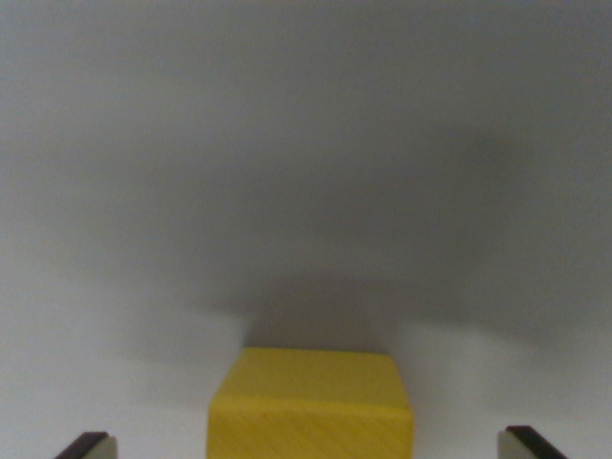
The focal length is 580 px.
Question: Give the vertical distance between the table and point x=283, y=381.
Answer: Point x=283, y=381 is 2.8 cm above the table.

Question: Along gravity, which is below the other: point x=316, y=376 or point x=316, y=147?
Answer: Of point x=316, y=376 and point x=316, y=147, point x=316, y=147 is lower.

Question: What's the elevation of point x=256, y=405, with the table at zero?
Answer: Measured up from the table, point x=256, y=405 is at 4.2 cm.

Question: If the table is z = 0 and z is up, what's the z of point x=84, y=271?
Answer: Measured up from the table, point x=84, y=271 is at 0.0 cm.

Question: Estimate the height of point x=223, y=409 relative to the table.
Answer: Relative to the table, the height of point x=223, y=409 is 4.2 cm.

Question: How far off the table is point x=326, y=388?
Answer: Point x=326, y=388 is 3.1 cm above the table.

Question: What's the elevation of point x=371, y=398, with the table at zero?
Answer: Relative to the table, the height of point x=371, y=398 is 3.4 cm.

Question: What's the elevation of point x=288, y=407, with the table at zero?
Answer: Relative to the table, the height of point x=288, y=407 is 4.2 cm.

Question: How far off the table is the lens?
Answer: The camera is 15.9 cm above the table.

